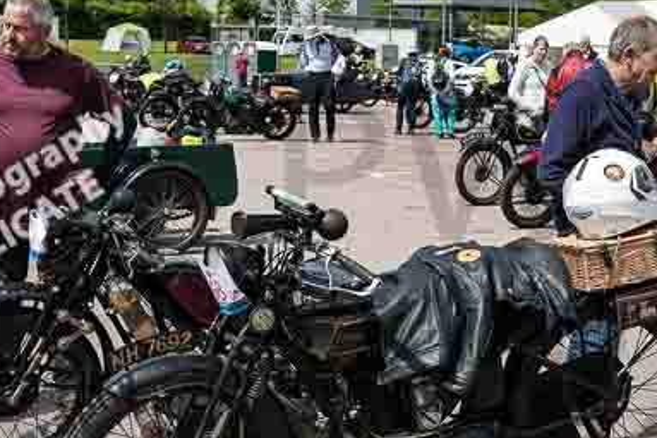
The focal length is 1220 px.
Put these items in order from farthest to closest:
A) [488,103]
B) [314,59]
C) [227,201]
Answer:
[488,103]
[314,59]
[227,201]

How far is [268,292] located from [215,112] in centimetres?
1741

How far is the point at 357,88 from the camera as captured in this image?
102ft

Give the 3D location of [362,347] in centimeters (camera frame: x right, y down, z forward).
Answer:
(11, 42, 398)

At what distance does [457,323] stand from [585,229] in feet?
2.48

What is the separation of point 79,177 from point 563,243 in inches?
93.4

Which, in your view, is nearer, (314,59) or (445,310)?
(445,310)

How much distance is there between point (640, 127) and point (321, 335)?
86.5 inches

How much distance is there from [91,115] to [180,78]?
17076 mm

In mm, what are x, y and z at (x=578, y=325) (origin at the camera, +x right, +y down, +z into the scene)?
(897, 382, 4322)

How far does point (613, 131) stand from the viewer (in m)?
5.16

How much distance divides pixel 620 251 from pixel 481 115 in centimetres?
1944

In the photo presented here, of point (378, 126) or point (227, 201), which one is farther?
point (378, 126)

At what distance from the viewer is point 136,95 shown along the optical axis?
80.4 ft

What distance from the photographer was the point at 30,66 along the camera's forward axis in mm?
5567

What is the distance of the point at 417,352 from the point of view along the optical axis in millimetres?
3924

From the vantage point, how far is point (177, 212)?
10.5 metres

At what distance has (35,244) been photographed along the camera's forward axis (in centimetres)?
484

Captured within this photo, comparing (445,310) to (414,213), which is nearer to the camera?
(445,310)

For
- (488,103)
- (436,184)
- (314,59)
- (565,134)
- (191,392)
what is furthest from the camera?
(488,103)

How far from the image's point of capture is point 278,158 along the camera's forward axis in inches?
711

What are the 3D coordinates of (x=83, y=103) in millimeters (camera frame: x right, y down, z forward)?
(-1103, -520, 5657)

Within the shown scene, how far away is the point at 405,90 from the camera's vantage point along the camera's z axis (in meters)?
23.9
